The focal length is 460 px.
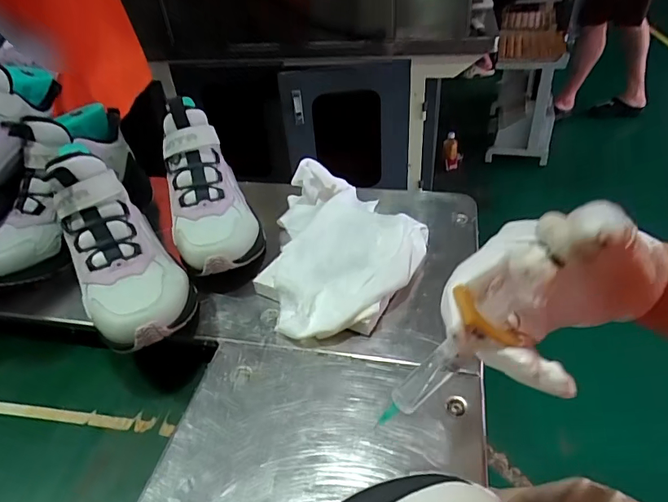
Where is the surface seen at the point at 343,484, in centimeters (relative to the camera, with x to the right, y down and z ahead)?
(0.6, 16.2, 32.0)

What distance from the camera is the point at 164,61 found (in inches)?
62.22

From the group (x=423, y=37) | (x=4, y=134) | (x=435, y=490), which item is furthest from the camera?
(x=423, y=37)

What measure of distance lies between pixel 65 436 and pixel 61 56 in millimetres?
709

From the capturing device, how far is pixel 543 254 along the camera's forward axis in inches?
9.19

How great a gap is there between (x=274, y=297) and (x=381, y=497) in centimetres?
26.6

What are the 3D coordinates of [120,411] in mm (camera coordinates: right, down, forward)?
(-193, 145, 418)

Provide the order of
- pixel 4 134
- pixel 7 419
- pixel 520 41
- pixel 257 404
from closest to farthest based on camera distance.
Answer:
pixel 257 404 < pixel 7 419 < pixel 4 134 < pixel 520 41

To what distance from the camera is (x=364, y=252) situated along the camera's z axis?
49.3 cm

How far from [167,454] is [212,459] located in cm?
3.4

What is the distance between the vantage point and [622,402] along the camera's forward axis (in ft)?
1.866

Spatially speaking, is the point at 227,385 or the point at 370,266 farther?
the point at 370,266

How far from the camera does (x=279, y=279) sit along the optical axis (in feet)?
1.512

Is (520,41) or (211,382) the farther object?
(520,41)

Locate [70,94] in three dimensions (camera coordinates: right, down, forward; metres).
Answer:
(-0.500, -0.296, 0.876)

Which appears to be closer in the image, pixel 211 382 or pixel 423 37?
pixel 211 382

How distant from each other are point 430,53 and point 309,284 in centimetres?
130.8

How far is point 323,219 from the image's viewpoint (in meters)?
0.546

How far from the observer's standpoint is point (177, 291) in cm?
43.1

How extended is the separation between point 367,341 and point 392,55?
125.7 cm

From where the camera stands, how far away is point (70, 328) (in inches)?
18.71

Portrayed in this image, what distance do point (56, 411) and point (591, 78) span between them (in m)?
2.837

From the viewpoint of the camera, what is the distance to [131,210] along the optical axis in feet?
1.529
